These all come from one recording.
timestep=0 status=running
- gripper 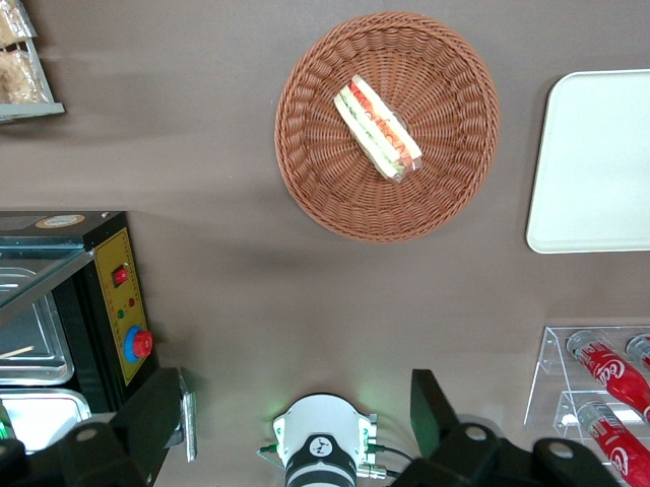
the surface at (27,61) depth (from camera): 50.6 centimeters.
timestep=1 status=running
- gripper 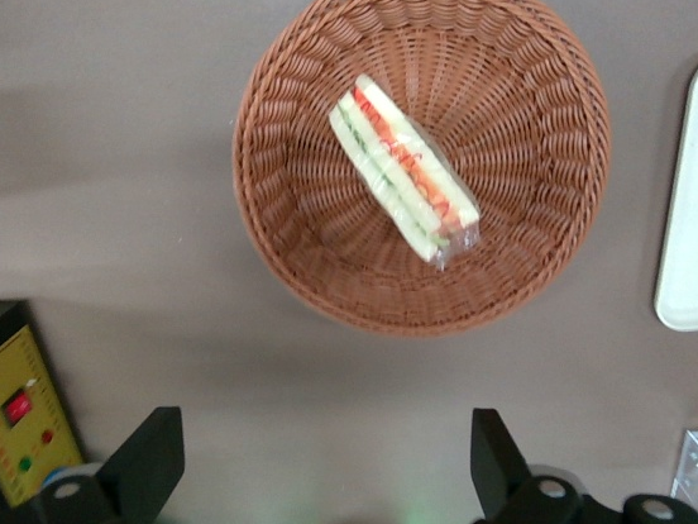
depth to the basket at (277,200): 42.2 centimeters.
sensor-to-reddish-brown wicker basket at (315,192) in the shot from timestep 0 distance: 57.0 centimeters.
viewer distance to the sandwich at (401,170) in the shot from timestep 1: 34.0 centimeters.
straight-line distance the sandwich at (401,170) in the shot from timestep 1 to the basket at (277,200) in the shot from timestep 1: 12.8 centimeters.
